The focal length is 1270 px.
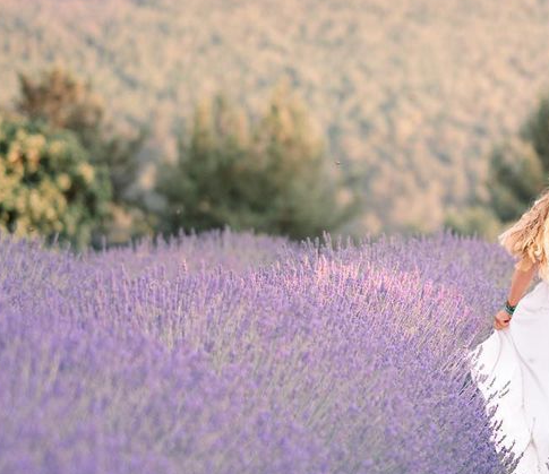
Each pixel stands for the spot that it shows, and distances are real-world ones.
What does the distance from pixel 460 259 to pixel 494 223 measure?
52.3 feet

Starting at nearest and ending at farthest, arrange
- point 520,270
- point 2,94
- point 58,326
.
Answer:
point 58,326
point 520,270
point 2,94

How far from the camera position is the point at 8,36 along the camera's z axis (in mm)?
63182

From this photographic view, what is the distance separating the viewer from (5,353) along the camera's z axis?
279cm

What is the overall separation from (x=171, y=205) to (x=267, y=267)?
20.4m

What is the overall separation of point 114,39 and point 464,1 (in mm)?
22956

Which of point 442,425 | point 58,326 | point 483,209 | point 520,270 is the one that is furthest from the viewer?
point 483,209

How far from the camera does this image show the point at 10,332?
10.0ft

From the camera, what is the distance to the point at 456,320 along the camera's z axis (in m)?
5.29

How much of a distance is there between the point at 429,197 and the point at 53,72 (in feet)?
88.0

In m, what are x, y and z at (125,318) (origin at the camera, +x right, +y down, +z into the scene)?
(-0.40, 0.22, 3.50)

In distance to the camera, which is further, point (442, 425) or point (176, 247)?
point (176, 247)

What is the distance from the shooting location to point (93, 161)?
30162 mm

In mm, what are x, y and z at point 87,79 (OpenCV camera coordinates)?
(-4982, -4224, 34815)

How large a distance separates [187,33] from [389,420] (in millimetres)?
68746

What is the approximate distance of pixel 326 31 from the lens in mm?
73891

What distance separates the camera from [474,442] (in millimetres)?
3860

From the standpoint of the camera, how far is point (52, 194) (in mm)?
16781

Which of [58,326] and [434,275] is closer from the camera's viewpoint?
[58,326]

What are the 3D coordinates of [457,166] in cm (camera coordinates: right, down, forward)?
(878, -337, 6027)

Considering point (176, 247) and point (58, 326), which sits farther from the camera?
point (176, 247)

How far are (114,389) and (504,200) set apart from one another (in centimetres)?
2312

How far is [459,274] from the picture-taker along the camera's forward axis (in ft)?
20.4
